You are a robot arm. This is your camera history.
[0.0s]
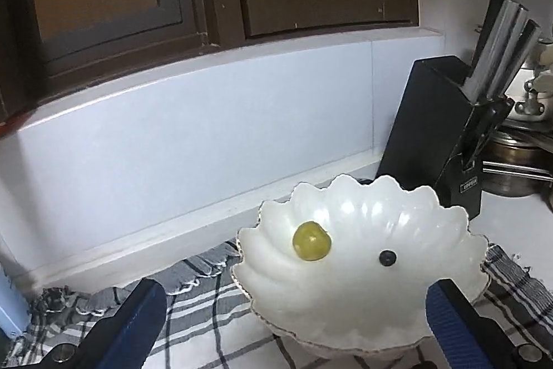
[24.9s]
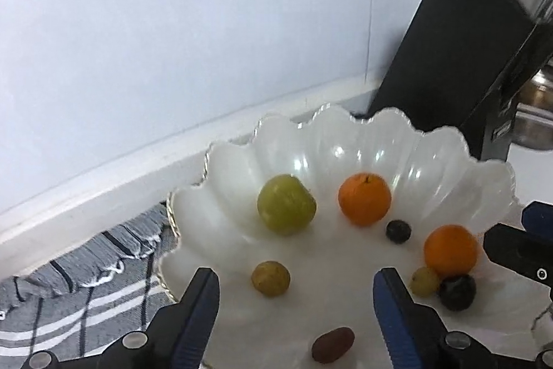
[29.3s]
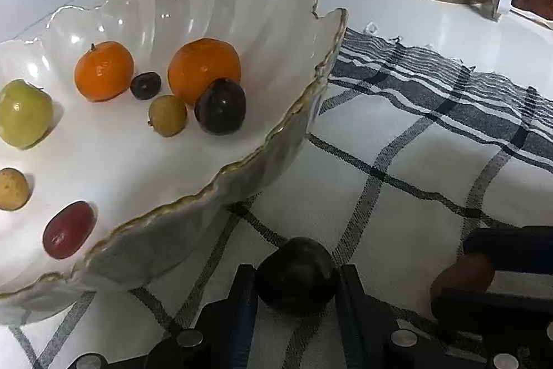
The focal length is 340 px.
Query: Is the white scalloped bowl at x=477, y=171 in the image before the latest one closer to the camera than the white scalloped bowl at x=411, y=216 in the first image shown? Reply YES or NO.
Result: YES.
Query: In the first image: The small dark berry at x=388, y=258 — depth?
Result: 40.8 cm.
